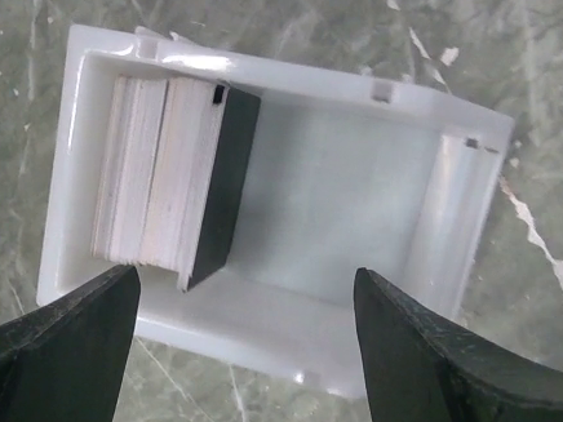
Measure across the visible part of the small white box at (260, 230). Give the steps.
True span ≈ 11.8 cm
Edges: (234, 363), (294, 65)
Span in the image = √((294 - 234)² + (363 - 65)²) = 304 px
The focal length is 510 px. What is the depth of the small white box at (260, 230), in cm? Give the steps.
Distance from the camera = focal length · true span / span in the image = 510 · 11.8 / 304 = 19.8 cm
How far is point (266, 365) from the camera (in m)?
0.20
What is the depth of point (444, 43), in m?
0.24
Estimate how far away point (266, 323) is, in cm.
22.6
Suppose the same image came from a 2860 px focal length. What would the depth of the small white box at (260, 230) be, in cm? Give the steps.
Distance from the camera = focal length · true span / span in the image = 2860 · 11.8 / 304 = 111.0 cm
